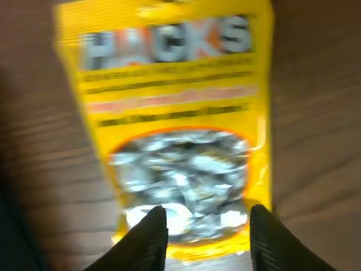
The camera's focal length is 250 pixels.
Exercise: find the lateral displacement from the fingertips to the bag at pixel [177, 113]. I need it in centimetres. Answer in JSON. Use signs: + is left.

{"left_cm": 1.4}

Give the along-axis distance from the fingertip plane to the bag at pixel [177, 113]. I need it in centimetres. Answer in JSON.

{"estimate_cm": 4.7}

